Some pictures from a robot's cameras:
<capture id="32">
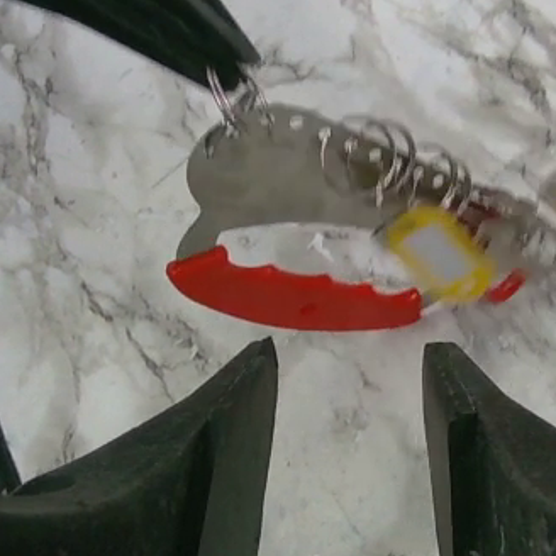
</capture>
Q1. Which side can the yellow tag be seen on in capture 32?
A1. right

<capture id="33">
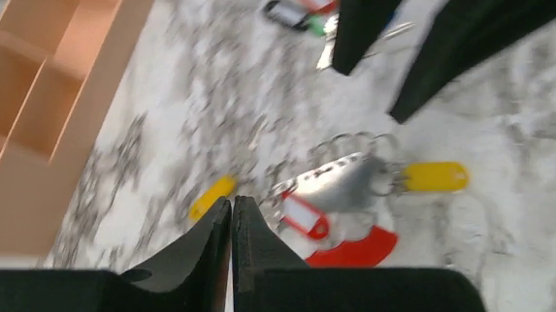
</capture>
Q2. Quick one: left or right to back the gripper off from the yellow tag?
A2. left

